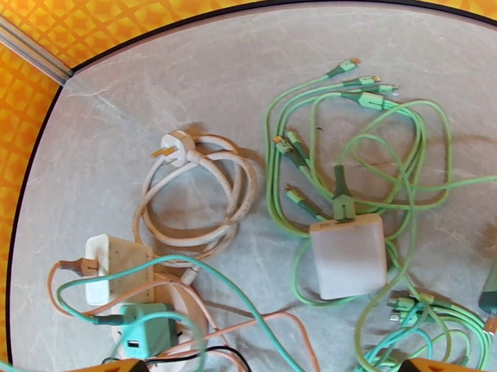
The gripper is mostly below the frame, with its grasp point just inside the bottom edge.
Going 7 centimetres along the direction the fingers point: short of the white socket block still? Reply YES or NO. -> YES
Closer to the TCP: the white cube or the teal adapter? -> white cube
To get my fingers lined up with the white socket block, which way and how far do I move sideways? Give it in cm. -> 12.1 left
